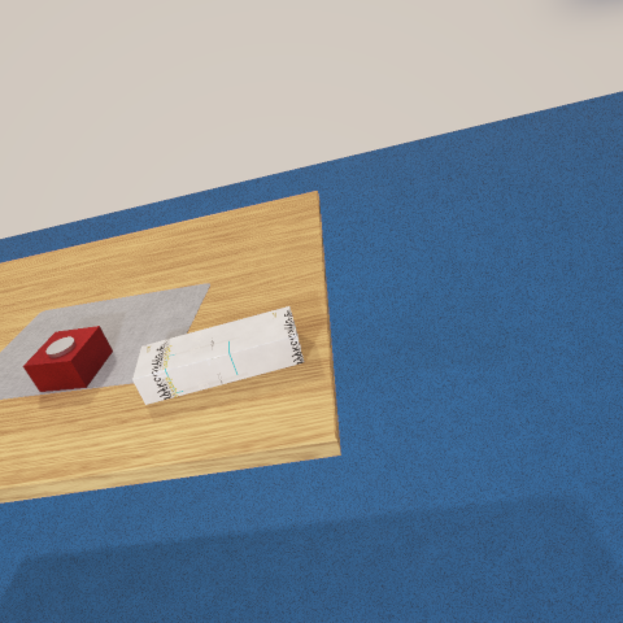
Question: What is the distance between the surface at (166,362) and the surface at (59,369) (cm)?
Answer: approx. 19.6 cm

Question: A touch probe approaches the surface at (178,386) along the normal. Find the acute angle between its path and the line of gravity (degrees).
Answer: approx. 90 degrees

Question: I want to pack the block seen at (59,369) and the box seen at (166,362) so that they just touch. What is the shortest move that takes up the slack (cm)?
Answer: approx. 10.5 cm

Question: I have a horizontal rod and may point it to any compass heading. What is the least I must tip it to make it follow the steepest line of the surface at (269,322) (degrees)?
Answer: approx. 0 degrees

